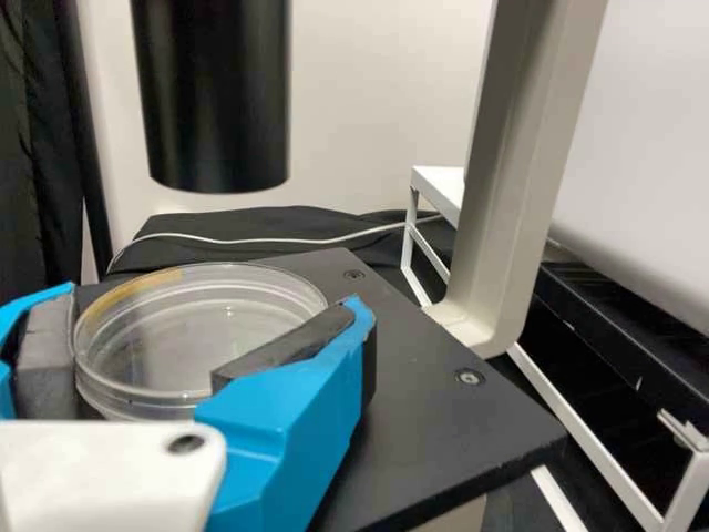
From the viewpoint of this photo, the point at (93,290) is 255 millimeters away.
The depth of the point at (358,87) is 835 millimeters.
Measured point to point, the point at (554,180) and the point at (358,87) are 664 millimeters apart.
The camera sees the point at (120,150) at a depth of 810 millimeters.
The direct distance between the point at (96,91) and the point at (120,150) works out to 92 millimeters.
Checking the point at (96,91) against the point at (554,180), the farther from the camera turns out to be the point at (96,91).
